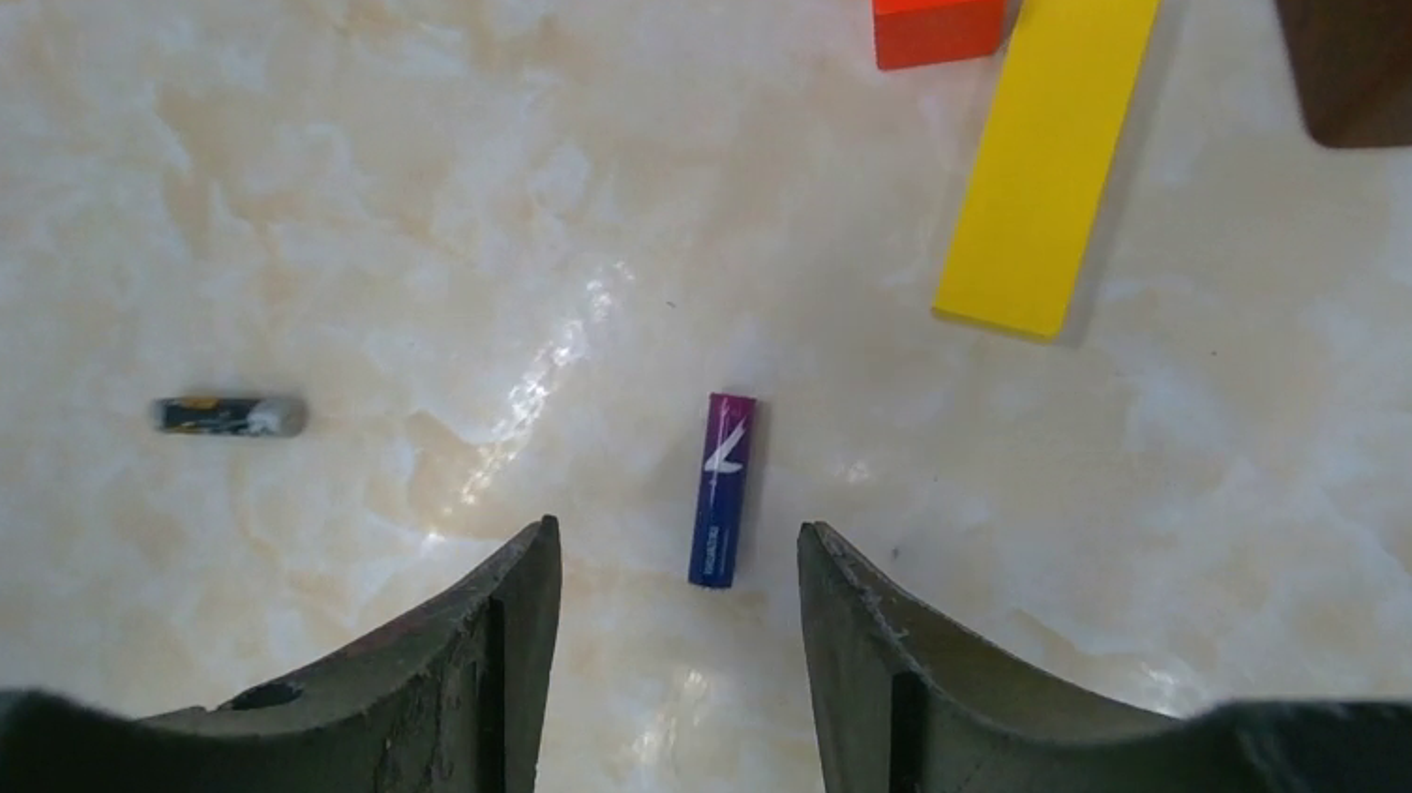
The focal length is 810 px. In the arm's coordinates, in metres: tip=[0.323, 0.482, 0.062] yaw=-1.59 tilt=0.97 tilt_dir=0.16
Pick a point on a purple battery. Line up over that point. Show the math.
Purple battery: at (724, 492)
Where the gripper would land: (714, 531)
Offset right in the picture ~ 0.002 m
Offset up in the picture ~ 0.009 m
Picture right, in the arm's axes = (cos(yaw), sin(yaw)) = (cos(-1.59), sin(-1.59)) = (-0.019, -1.000)
Picture up, in the arm's axes = (-sin(yaw), cos(yaw)) = (1.000, -0.019)
Move = offset right * picture right + offset up * picture up = 0.002 * (-0.019, -1.000) + 0.009 * (1.000, -0.019) = (0.009, -0.002) m
Target = tip + move = (0.323, 0.482) + (0.009, -0.002) = (0.332, 0.480) m
Length of the move = sqrt(0.009**2 + (-0.002)**2) = 0.009 m
Lined up to begin with (within 0.02 m)? 0.009 < 0.02, so yes
